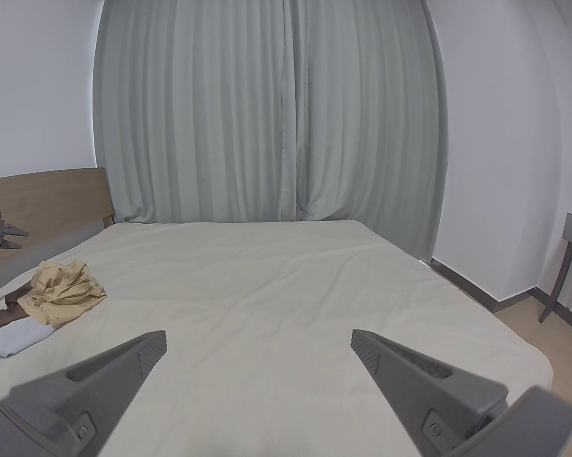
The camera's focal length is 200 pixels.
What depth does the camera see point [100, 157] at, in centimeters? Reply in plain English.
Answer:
The camera sees point [100, 157] at a depth of 111.7cm.
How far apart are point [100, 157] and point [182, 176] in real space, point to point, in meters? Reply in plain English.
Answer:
From point [100, 157] to point [182, 176] it is 0.735m.
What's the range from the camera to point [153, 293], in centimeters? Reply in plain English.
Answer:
Point [153, 293] lies at roughly 54.8cm from the camera.
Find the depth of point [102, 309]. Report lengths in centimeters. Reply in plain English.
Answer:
From the viewpoint of this photo, point [102, 309] is 43.0cm away.
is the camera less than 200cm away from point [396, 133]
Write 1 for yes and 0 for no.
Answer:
1
